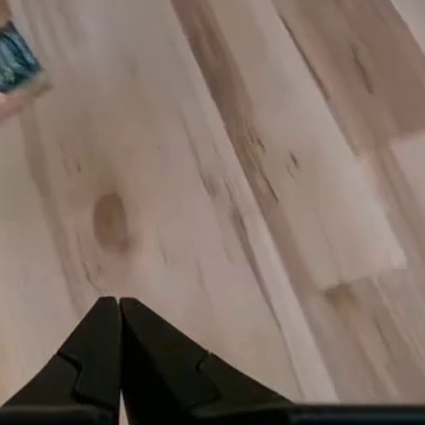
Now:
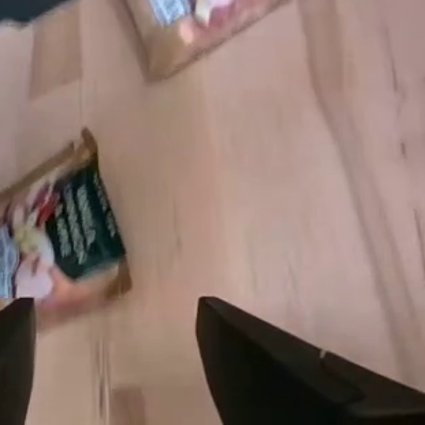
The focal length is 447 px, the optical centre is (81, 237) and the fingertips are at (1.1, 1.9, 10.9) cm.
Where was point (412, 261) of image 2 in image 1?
[76, 256]
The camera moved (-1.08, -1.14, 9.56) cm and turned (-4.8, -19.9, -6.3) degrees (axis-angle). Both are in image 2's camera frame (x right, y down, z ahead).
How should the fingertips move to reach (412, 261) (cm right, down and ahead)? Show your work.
Match in image 1: (76, 256)
Lens distortion: small
With the camera's turn undone = (76, 256) rotated by (4.8, 19.9, 6.3) degrees = (237, 226)
Parallax in x = 237 - 412 = -175 px
Pixels from centre = 237 - 81 = 156 px
Depth = (focal length · move right - pixels from centre · move ahead) / parallax = (447 · (-1.08) - 156 · 9.56) / (-175) = (-482.76 - 1491.36) / (-175) = -1974.12 / (-175) = 11.3 cm
Right of the camera = (x - centre x) · depth / focal length = (412 - 81) · 11.3 / 447 = 8.4 cm
Down from the camera = (y - centre y) · depth / focal length = (261 - 237) · 11.3 / 447 = 0.6 cm
From the fingertips = (right, down, depth) - fingertips = (8.4, 0.6, 11.3) - (1.1, 1.9, 10.9) = (7.3, -1.3, 0.4) cm
Between the fingers? no
